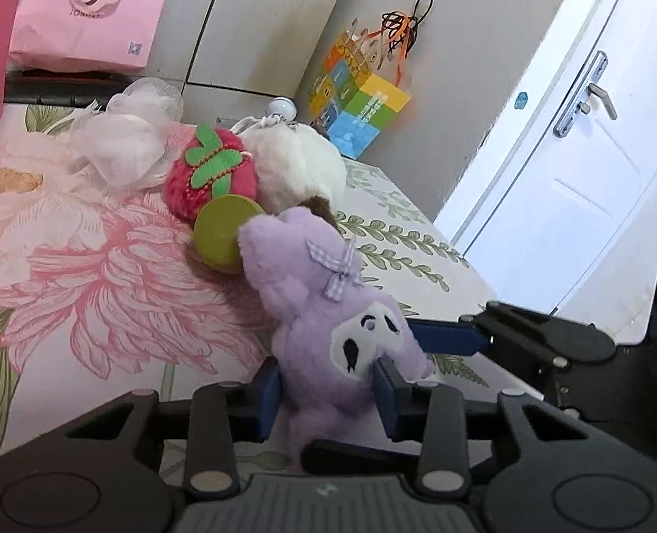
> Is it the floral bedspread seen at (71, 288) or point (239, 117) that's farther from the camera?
point (239, 117)
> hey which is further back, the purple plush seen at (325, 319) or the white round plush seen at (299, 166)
the white round plush
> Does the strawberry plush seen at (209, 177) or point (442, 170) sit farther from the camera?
point (442, 170)
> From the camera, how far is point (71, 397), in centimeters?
about 11.6 cm
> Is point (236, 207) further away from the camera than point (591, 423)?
yes
